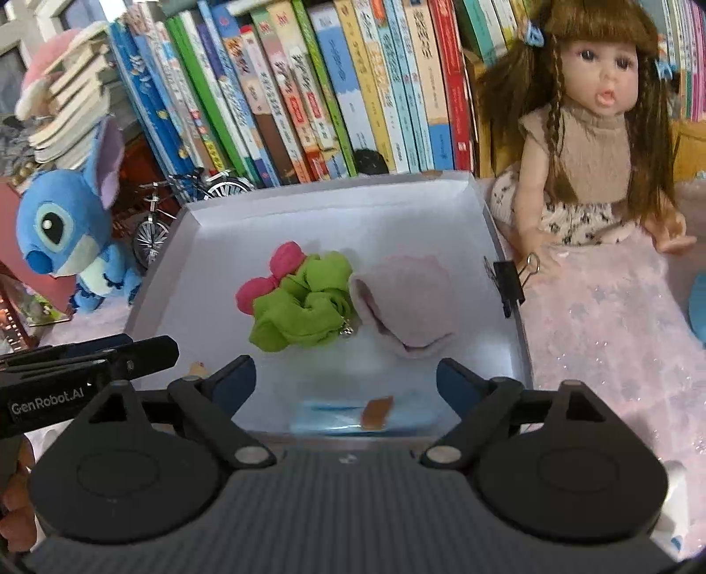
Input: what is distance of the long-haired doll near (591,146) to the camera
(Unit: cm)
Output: About 18.0 cm
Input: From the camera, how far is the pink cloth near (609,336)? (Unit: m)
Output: About 0.174 m
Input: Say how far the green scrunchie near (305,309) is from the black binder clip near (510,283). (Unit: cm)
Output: About 13.0 cm
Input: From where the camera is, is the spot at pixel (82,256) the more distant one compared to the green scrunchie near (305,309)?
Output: Yes
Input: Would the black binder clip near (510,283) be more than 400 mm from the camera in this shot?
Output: No
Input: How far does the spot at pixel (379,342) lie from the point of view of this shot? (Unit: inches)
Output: About 8.4 in
